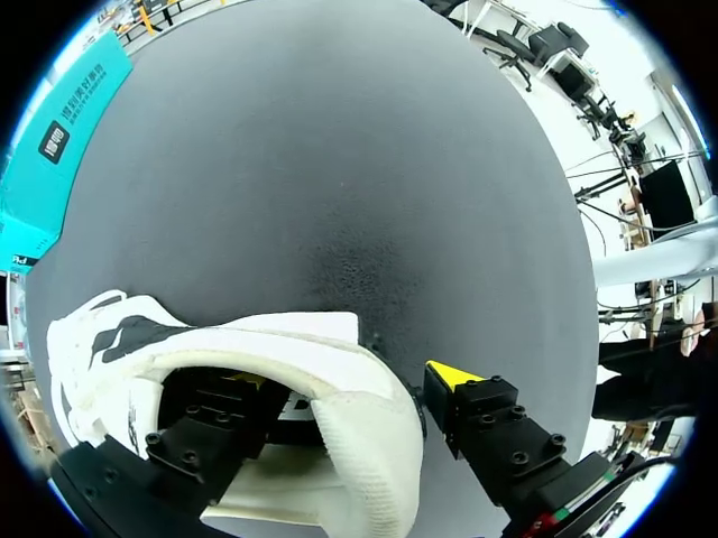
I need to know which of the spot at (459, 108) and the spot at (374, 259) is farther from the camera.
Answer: The spot at (459, 108).
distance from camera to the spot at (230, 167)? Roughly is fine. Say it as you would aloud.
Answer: Six inches.
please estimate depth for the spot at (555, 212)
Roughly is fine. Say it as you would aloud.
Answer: Seven inches.
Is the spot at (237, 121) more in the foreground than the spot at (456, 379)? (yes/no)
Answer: No.
